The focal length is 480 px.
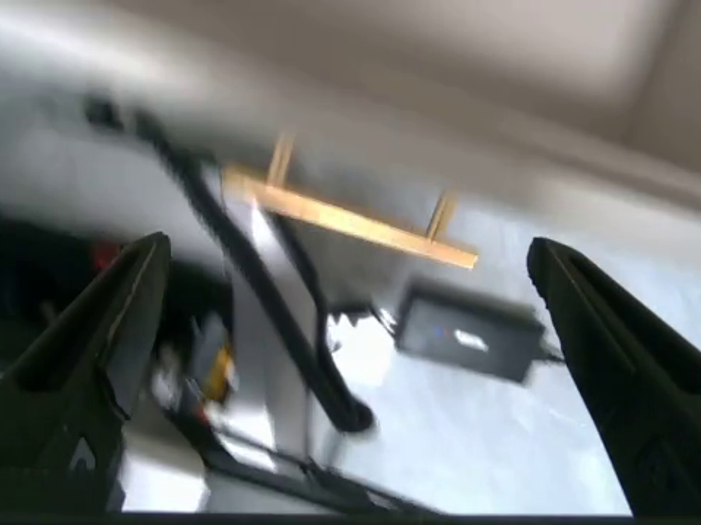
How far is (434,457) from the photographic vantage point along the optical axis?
2.721ft

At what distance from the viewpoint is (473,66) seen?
0.313 meters

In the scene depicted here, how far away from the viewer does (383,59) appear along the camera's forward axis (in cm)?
30.6

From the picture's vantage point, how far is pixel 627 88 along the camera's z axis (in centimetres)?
31.8

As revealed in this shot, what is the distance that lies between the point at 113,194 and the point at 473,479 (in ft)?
2.423

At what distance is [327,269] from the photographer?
0.742 metres

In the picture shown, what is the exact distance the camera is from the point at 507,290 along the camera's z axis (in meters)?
0.747

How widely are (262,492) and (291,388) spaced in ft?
0.802

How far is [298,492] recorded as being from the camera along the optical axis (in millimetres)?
268

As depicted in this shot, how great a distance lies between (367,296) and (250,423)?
30.5 centimetres

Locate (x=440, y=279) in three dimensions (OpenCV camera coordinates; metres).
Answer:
(0.136, 0.026, 0.745)

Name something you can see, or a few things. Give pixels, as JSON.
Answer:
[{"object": "blurred gold bar handle", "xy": [349, 219]}]

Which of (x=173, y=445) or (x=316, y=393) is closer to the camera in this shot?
(x=173, y=445)

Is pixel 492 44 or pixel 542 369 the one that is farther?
pixel 542 369

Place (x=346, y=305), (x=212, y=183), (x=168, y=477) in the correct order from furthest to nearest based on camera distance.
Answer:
(x=346, y=305) > (x=212, y=183) > (x=168, y=477)

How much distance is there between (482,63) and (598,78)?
2.98 inches

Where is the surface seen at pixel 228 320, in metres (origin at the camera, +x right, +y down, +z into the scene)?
(-0.129, 0.061, 0.496)

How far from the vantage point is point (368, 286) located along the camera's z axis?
748 millimetres
